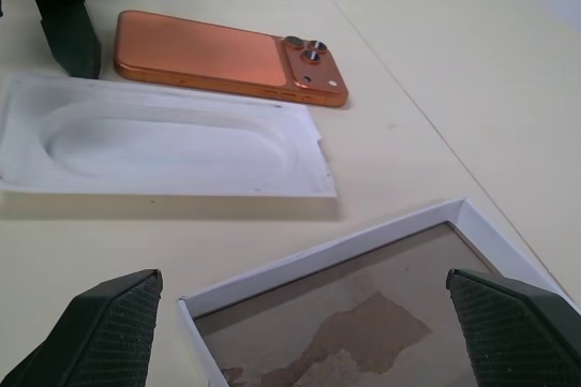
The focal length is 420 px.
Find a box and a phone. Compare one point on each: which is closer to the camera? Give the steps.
Box: at (330, 348), depth ≈ 19.0 cm
Phone: at (168, 50), depth ≈ 28.2 cm
Depths: 19.0 < 28.2
Closer to the camera: box
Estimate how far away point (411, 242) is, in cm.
24.8
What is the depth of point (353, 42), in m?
0.397
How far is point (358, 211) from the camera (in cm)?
25.4
